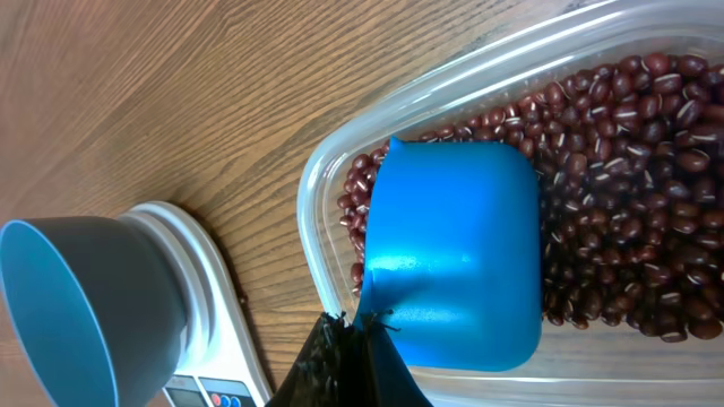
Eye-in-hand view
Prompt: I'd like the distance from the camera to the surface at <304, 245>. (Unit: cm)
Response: 15.4

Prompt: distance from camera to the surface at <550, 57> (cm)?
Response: 9.9

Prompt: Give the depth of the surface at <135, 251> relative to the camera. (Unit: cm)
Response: 25.4

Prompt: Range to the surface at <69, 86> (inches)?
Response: 14.8

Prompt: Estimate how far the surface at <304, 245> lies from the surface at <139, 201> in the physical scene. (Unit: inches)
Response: 10.9

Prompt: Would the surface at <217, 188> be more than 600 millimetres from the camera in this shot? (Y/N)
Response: N.

